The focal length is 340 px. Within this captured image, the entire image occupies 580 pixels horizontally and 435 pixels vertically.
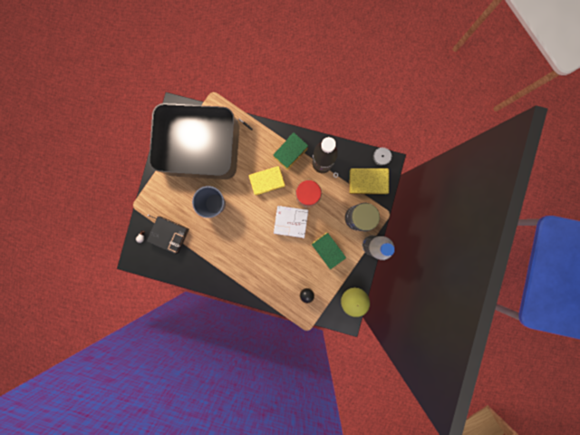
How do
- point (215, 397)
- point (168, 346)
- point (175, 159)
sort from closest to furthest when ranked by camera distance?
point (215, 397)
point (175, 159)
point (168, 346)

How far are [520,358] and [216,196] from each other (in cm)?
176.4

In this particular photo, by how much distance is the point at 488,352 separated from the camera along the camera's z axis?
1727 mm

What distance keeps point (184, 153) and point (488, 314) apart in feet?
2.778

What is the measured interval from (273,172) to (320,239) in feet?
0.759

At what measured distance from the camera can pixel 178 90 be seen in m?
1.818

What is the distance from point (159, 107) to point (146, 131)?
3.276 feet

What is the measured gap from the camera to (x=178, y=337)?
1.202 meters

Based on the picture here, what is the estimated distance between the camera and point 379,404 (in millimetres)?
1741

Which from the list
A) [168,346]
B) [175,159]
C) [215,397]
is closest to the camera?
[215,397]

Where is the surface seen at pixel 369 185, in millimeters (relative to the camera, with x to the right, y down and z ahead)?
(223, -90, 945)

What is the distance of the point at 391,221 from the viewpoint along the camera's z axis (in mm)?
1250

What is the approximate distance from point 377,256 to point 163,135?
69.7cm

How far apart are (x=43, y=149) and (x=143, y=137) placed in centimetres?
56.3

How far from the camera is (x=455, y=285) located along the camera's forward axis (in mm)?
647

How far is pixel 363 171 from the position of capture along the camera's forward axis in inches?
37.26

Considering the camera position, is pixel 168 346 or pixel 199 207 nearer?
pixel 199 207

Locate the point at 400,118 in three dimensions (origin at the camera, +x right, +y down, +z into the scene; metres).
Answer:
(0.580, -0.523, 1.771)

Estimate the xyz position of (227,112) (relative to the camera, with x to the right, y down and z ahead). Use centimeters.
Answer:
(-17.9, -29.7, 95.3)

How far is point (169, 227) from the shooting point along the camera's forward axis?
0.959 meters

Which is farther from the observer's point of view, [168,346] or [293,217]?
[168,346]

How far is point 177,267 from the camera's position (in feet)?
3.242
